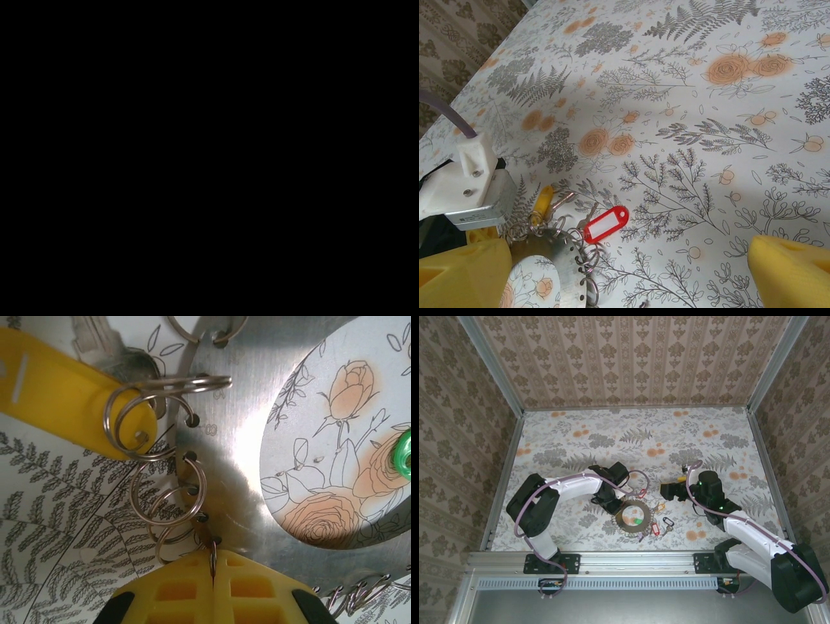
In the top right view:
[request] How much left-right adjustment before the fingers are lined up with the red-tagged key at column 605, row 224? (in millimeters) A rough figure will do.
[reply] left by 20 mm
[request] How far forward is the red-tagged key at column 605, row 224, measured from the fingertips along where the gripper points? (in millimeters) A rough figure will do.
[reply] 119 mm
